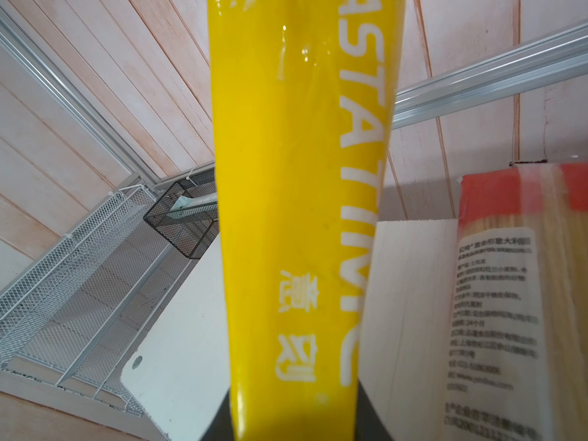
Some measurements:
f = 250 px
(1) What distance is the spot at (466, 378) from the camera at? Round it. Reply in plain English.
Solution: I'd say 0.10 metres.
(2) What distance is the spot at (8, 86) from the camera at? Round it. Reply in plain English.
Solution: I'd say 0.46 metres.
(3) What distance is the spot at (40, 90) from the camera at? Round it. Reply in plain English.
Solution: I'd say 0.49 metres.
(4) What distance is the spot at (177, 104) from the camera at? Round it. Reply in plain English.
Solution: I'd say 0.46 metres.
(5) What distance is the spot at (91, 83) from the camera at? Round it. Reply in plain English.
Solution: I'd say 0.49 metres.
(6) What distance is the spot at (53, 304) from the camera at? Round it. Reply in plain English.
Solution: I'd say 0.41 metres.
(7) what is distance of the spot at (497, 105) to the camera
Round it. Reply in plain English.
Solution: Close to 0.28 metres.
